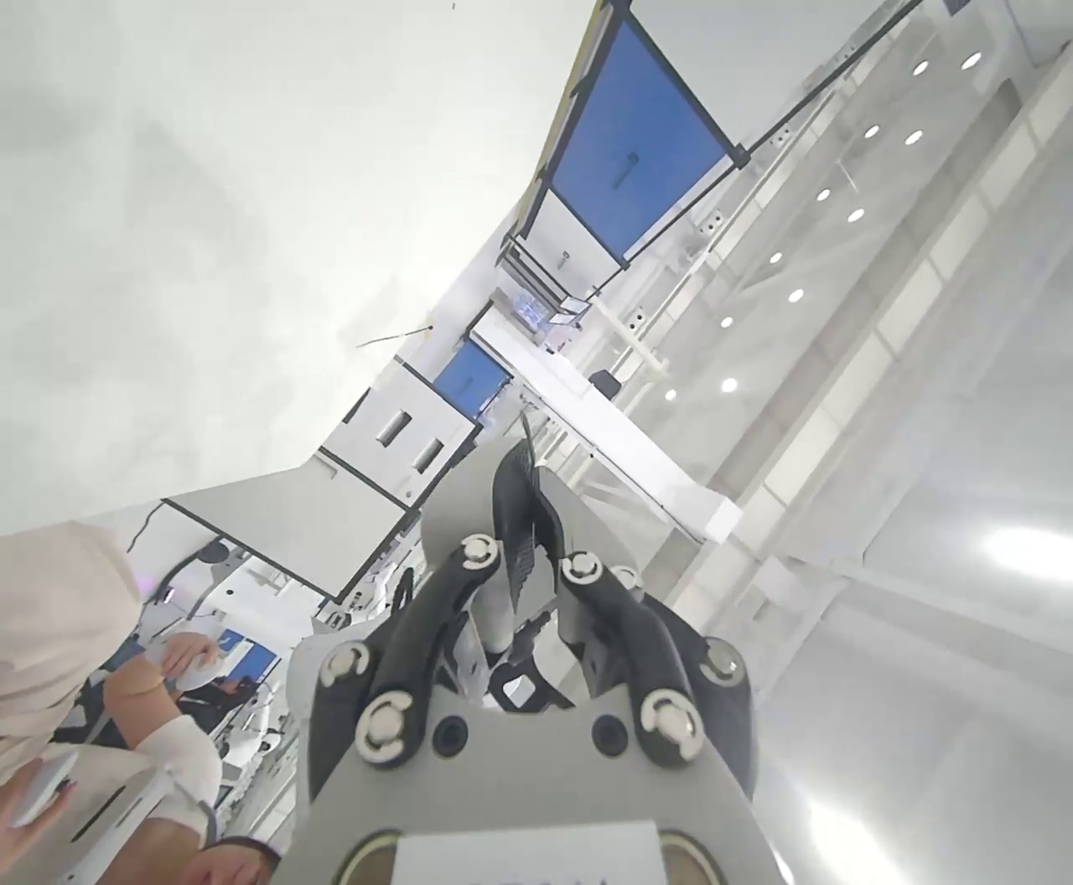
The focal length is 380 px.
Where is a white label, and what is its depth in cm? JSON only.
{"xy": [609, 852], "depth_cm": 5.9}
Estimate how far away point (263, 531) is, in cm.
105.0
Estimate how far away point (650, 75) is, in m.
1.84
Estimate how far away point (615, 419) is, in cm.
415.4
